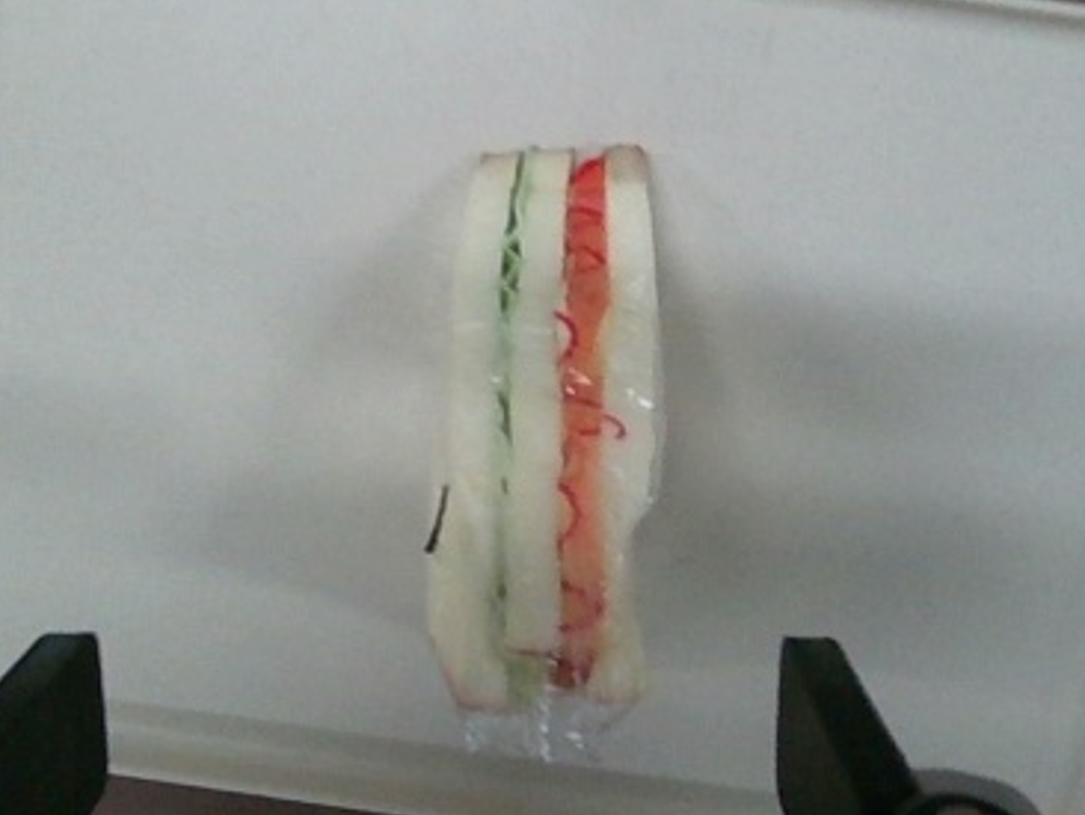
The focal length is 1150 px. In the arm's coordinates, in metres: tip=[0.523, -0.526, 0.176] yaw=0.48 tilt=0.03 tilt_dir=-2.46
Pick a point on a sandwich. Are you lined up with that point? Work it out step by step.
Sandwich: pixel (543, 446)
Going straight down, the gripper lands at: (500, 407)
Offset right in the picture ≈ 0.010 m
Offset up in the picture ≈ -0.009 m
Picture right, in the arm's axes = (cos(yaw), sin(yaw)) = (cos(0.48), sin(0.48)) = (0.887, 0.462)
Picture up, in the arm's axes = (-sin(yaw), cos(yaw)) = (-0.462, 0.887)
Move = offset right × picture right + offset up × picture up = 0.010 × (0.887, 0.462) + (-0.009) × (-0.462, 0.887) = (0.013, -0.003) m
Target = tip + move = (0.523, -0.526) + (0.013, -0.003) = (0.536, -0.529) m
Length of the move = √(0.013² + (-0.003)²) = 0.013 m
Lined up (within 0.02 m)? 0.013 < 0.02, so yes
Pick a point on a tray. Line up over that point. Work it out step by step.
Tray: pixel (170, 300)
Going straight down, the gripper lands at: (500, 407)
Offset right in the picture ≈ -0.098 m
Offset up in the picture ≈ 0.019 m
Picture right, in the arm's axes = (cos(yaw), sin(yaw)) = (cos(0.48), sin(0.48)) = (0.887, 0.462)
Picture up, in the arm's axes = (-sin(yaw), cos(yaw)) = (-0.462, 0.887)
Move = offset right × picture right + offset up × picture up = -0.098 × (0.887, 0.462) + 0.019 × (-0.462, 0.887) = (-0.096, -0.028) m
Target = tip + move = (0.523, -0.526) + (-0.096, -0.028) = (0.427, -0.554) m
Length of the move = √((-0.096)² + (-0.028)²) = 0.100 m
Lined up already (within 0.02 m)? 0.100 ≥ 0.02, so no
